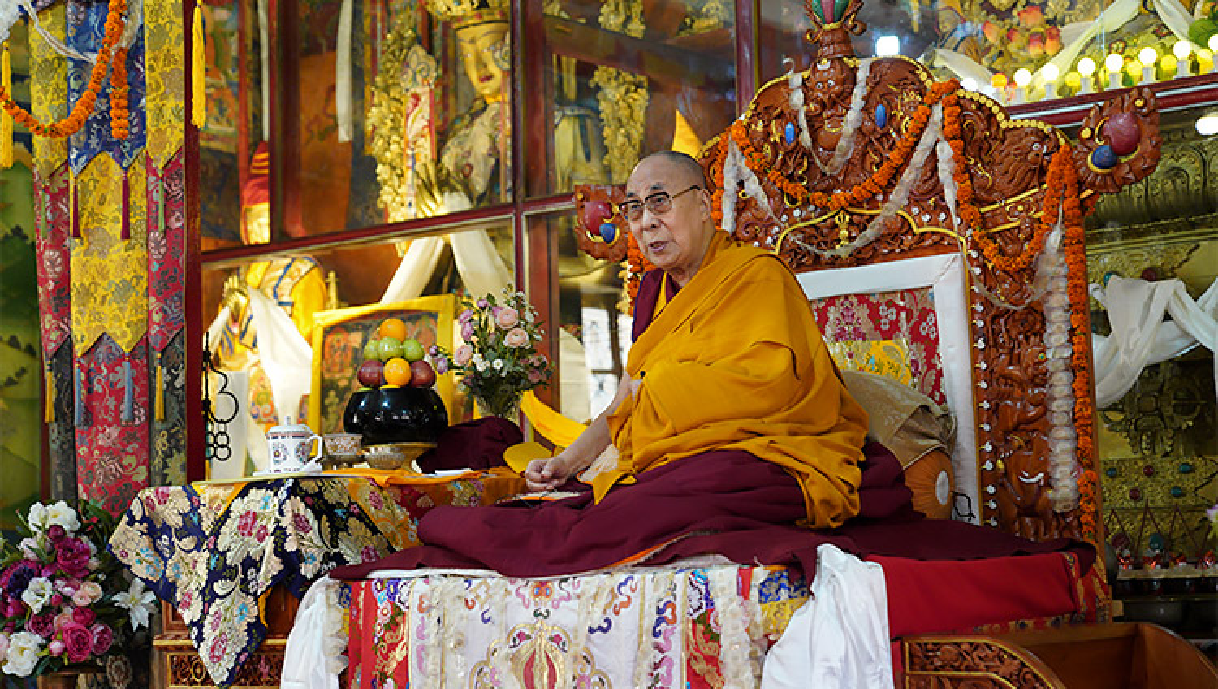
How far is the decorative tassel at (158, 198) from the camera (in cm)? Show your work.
Endpoints: (158, 170), (160, 234)
Real size ≈ 21.5 cm
Size in the image = √((160 − 158)² + (234 − 170)²) = 64 px
Focal length ≈ 1350 px
Distance from the camera = focal length × real size / size in the image = 1350 × 21.5 / 64 = 453.5 cm
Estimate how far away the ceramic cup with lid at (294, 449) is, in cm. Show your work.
Endpoints: (267, 448), (322, 448)
Real size ≈ 15.6 cm
Size in the image = 322 − 267 = 55 px
Distance from the camera = focal length × real size / size in the image = 1350 × 15.6 / 55 = 382.9 cm
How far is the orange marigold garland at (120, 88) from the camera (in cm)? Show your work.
Endpoints: (120, 47), (120, 140)
Real size ≈ 32.2 cm
Size in the image = 140 − 47 = 93 px
Distance from the camera = focal length × real size / size in the image = 1350 × 32.2 / 93 = 467.4 cm
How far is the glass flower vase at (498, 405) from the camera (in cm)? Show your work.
Endpoints: (474, 399), (521, 399)
Real size ≈ 16.3 cm
Size in the image = 521 − 474 = 47 px
Distance from the camera = focal length × real size / size in the image = 1350 × 16.3 / 47 = 468.2 cm
